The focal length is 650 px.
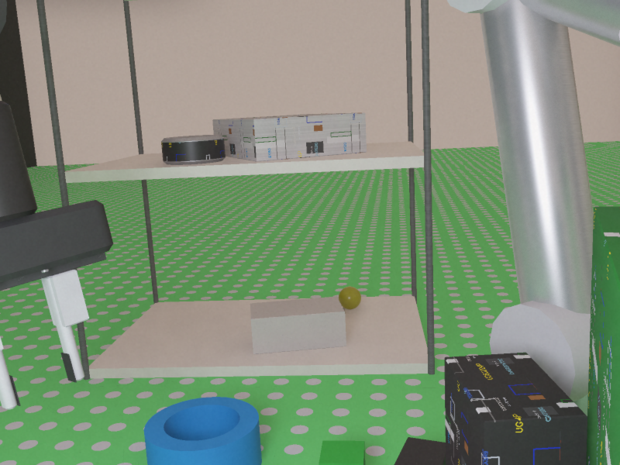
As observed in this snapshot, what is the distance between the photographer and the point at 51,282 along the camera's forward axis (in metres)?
0.456

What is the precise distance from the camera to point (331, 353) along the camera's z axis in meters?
0.912

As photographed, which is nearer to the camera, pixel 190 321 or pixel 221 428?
pixel 221 428

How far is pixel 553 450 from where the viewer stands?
0.384m

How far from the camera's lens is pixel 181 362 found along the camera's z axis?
910 millimetres

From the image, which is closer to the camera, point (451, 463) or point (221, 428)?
point (451, 463)

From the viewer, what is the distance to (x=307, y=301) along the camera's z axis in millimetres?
985

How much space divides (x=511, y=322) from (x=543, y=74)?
199 millimetres

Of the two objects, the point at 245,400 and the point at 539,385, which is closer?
the point at 539,385

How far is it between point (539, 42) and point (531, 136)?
2.88 inches

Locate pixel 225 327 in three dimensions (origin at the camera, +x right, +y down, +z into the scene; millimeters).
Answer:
(-134, 152, 1046)

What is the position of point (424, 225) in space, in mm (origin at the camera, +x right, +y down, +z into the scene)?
(330, -21, 1890)

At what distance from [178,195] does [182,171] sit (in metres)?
2.067

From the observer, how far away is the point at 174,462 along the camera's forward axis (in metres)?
0.608

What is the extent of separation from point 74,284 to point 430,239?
48.2cm

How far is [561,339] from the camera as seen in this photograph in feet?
1.628

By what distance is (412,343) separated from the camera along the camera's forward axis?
0.933 meters

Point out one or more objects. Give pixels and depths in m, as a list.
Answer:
- ball [349,297]: 1.084 m
- box [297,325]: 0.922 m
- can [193,149]: 0.858 m
